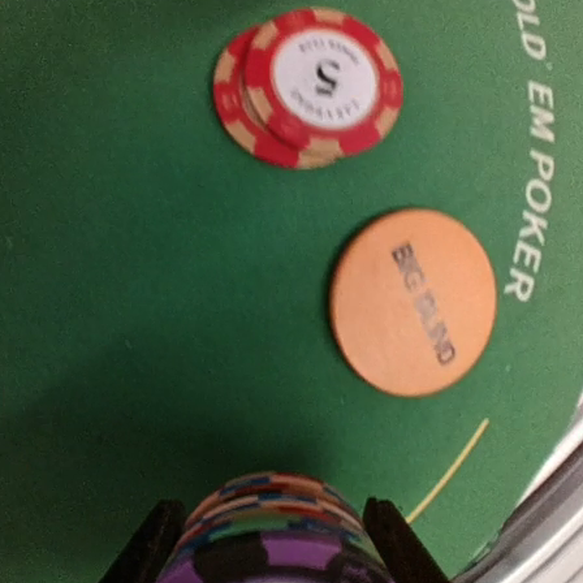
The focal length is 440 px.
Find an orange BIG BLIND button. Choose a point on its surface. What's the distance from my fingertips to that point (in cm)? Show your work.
Where the fingertips would meet: pixel (274, 521), depth: about 9.4 cm
Orange BIG BLIND button: pixel (413, 289), depth: about 10.9 cm
Forward = object depth - fingertip depth = 10.9 - 9.4 = 1.5 cm
Right of the fingertips: about 3.5 cm
Down from the fingertips: about -5.4 cm
Total distance = sqrt(forward^2 + right^2 + down^2) = sqrt(1.5^2 + 3.5^2 + (-5.4)^2) = 6.6 cm
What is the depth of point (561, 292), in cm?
12.2
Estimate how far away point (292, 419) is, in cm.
11.1
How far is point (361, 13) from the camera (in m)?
0.104
